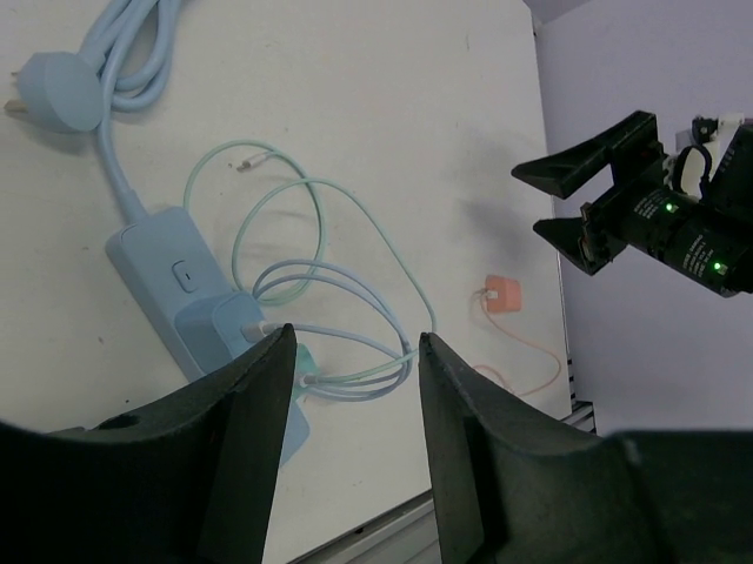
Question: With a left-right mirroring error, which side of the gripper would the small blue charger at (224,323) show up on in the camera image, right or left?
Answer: right

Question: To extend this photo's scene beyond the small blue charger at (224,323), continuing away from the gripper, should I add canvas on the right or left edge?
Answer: left

